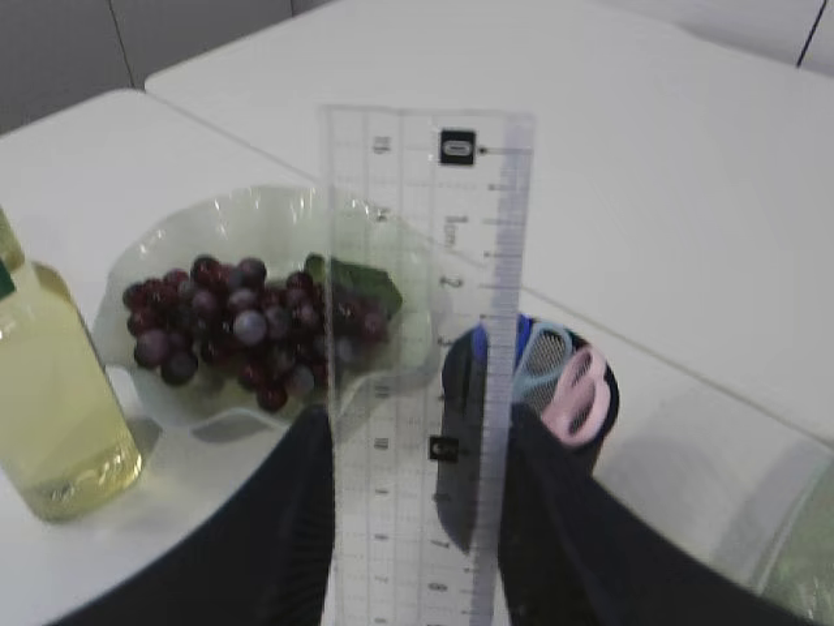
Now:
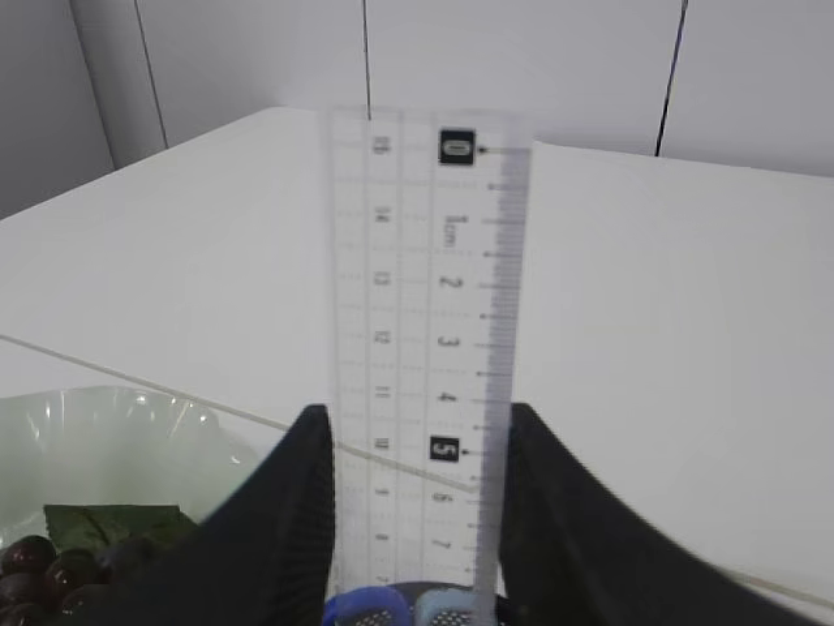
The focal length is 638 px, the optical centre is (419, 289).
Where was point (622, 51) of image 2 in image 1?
out of view
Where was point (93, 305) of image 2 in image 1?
[303, 133]
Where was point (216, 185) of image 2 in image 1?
[391, 41]
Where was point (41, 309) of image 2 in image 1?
[266, 130]
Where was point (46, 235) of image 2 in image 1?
[261, 69]
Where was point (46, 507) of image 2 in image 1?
[308, 257]
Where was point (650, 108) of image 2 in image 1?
[804, 12]
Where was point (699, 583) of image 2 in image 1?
on the gripper
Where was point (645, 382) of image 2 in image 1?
[716, 254]
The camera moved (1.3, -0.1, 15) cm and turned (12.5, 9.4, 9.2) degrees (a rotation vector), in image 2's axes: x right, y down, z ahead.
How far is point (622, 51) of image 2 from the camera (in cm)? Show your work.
Match in image 1: out of view, so can't triangulate
Estimated depth: about 74.9 cm
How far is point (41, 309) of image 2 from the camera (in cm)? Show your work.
Match in image 1: (266, 130)
Lens distortion: small
Without the rotation = (266, 130) rotated by (-12.5, -9.4, -9.2) degrees = (142, 303)
Disparity in x = 142 - 41 = 101 px
Pixels from centre = 142 - 419 = -277 px
Depth = (focal length * move right - pixels from centre * move ahead) / disparity = (638 * 1.3 - (-277) * 15) / 101 = (829.4 - (-4155)) / 101 = 4984.4 / 101 = 49.4 cm
